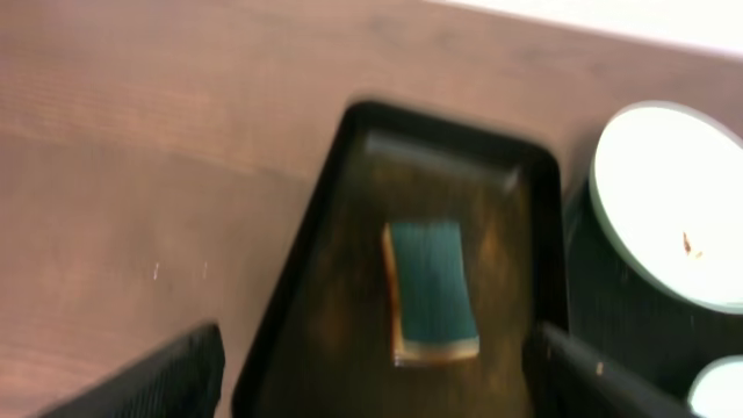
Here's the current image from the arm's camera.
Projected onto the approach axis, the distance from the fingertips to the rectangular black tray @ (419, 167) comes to 255 mm.
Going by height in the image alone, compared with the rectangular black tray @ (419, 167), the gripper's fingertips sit lower.
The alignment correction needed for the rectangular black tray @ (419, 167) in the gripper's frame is 41 mm to the right and 45 mm down.
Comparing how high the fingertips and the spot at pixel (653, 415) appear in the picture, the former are higher.
